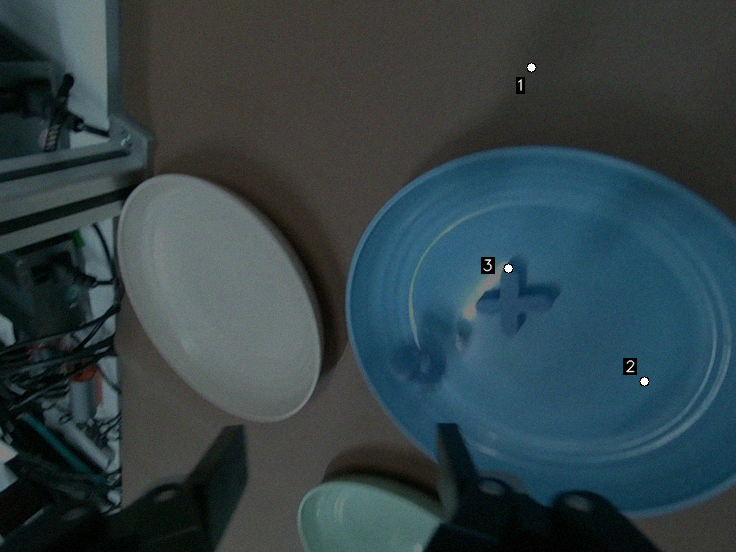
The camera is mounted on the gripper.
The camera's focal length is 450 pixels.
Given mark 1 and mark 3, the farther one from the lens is mark 3.
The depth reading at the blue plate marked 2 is 8.1 inches.
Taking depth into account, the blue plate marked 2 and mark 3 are 3.2 inches apart.
